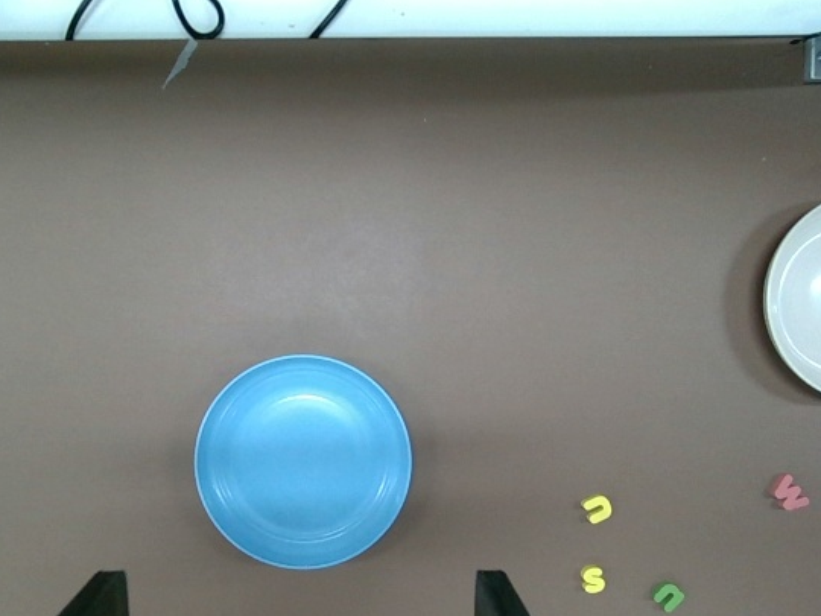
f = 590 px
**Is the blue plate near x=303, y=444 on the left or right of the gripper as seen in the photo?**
left

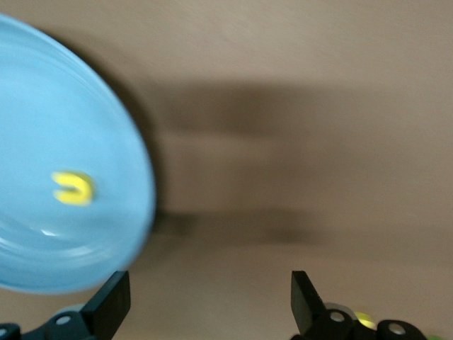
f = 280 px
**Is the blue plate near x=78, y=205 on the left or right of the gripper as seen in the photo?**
left

